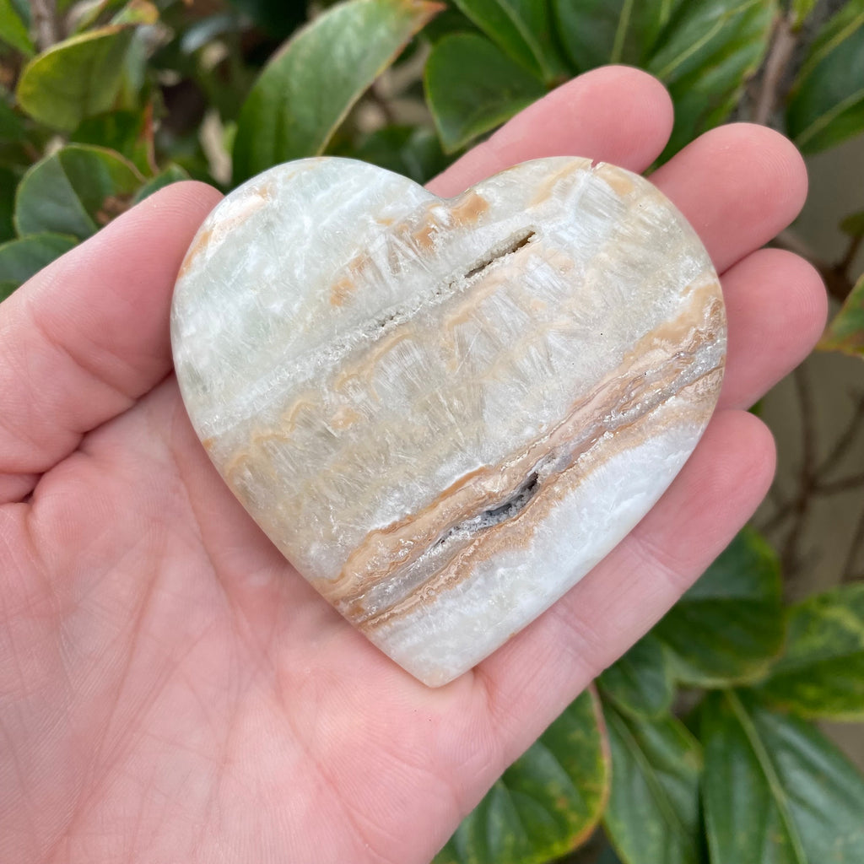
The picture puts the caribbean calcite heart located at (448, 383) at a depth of 17.5 cm.
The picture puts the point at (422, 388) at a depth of 17.5 cm.
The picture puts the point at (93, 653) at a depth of 17.7 cm.
